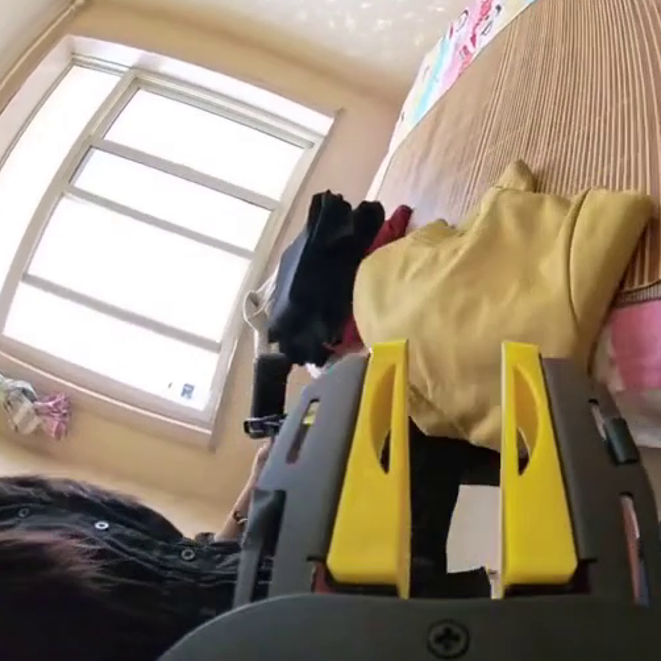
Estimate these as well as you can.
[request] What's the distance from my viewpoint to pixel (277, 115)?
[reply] 1.983 metres
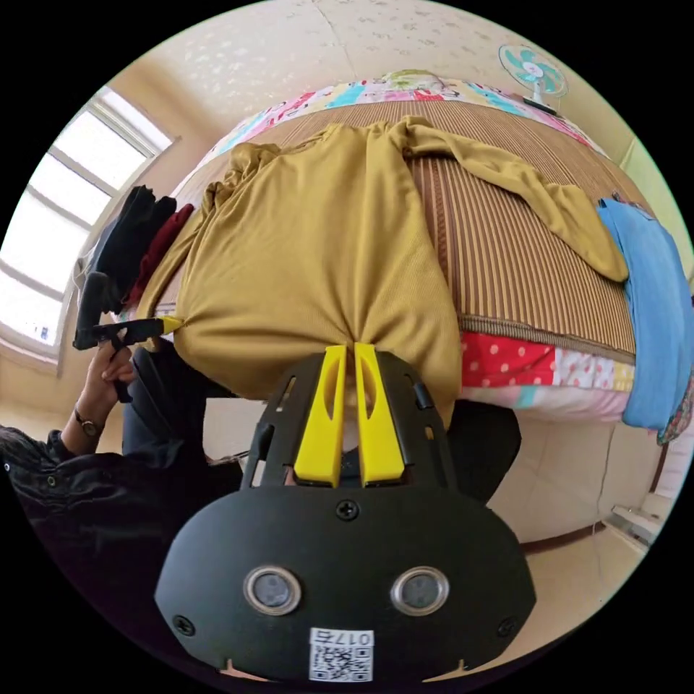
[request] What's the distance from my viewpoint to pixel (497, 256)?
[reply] 0.157 metres
